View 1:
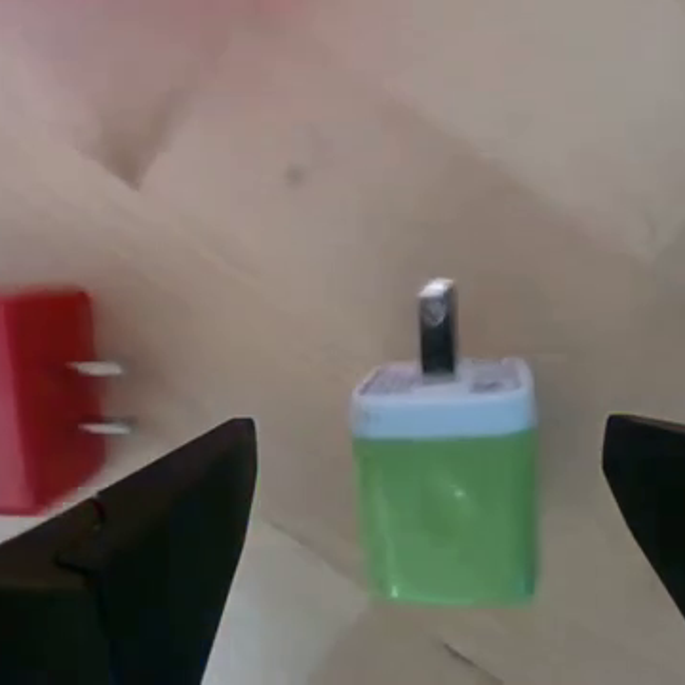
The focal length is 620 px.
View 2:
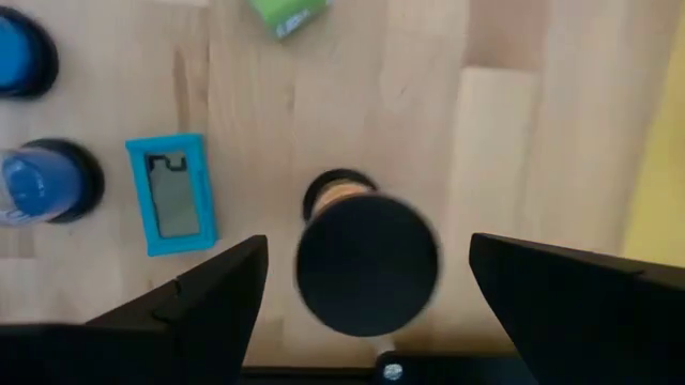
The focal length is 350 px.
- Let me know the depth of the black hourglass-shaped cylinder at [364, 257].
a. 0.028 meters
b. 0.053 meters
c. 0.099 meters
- c. 0.099 meters
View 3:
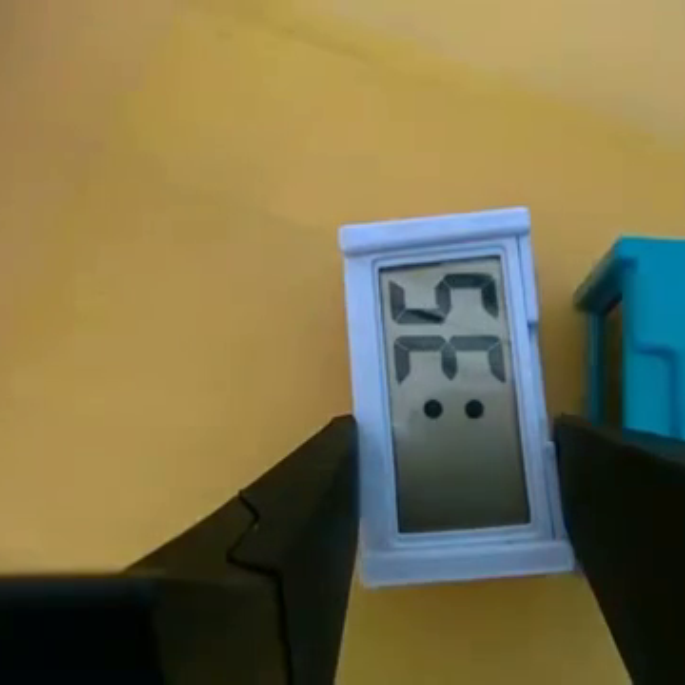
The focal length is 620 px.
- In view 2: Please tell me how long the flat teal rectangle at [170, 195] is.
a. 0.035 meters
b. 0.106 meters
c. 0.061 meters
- c. 0.061 meters
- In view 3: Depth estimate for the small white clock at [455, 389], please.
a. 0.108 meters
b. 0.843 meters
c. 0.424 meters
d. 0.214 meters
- a. 0.108 meters
